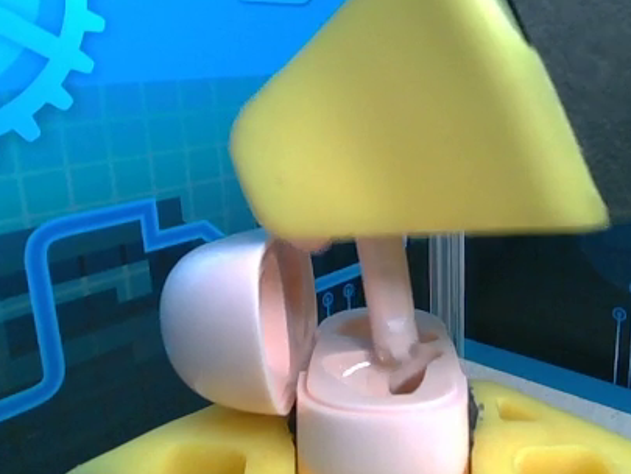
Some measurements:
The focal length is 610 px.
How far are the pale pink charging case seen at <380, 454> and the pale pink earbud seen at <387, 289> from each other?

The estimated distance from the pale pink earbud seen at <387, 289> to the pale pink charging case seen at <380, 454> is 20 mm.

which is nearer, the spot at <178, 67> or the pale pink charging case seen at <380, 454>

The spot at <178, 67> and the pale pink charging case seen at <380, 454> differ in depth, and the closer of them is the pale pink charging case seen at <380, 454>.

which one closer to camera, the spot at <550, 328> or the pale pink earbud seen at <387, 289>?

Comparing how far the spot at <550, 328> and the pale pink earbud seen at <387, 289> are from the camera, the nearer is the pale pink earbud seen at <387, 289>.

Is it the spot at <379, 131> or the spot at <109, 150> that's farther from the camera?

Given the spot at <379, 131> and the spot at <109, 150>, the farther one from the lens is the spot at <109, 150>.

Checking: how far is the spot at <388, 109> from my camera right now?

From where the picture was taken, the spot at <388, 109> is about 59 mm away.

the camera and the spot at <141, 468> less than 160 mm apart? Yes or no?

yes

